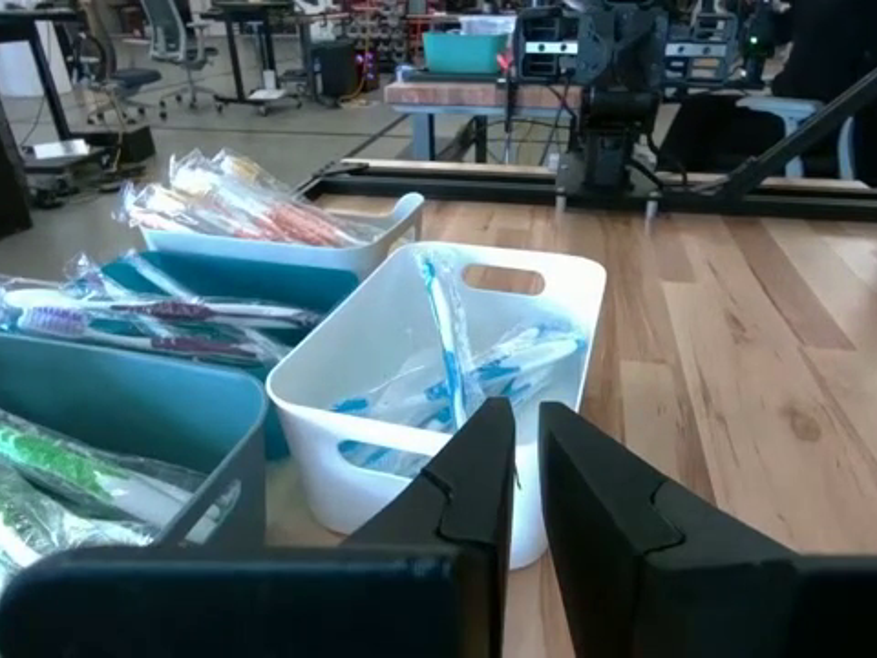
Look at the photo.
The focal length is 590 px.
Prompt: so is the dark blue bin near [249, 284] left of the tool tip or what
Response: Yes.

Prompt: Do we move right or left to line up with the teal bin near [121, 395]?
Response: Left, as far as I can tell.

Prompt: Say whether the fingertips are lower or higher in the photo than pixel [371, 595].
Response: In the photo, the fingertips appear higher than pixel [371, 595].

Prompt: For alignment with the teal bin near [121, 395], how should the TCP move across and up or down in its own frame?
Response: It's 0.19 m left and 0.08 m down.

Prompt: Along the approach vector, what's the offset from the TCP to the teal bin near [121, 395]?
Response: About 0.17 m along the axis.

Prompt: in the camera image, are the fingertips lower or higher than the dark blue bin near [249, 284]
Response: In the camera image, the fingertips appear lower than the dark blue bin near [249, 284].

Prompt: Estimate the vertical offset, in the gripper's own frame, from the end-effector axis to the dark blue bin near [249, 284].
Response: The gripper should go 0.06 m down.

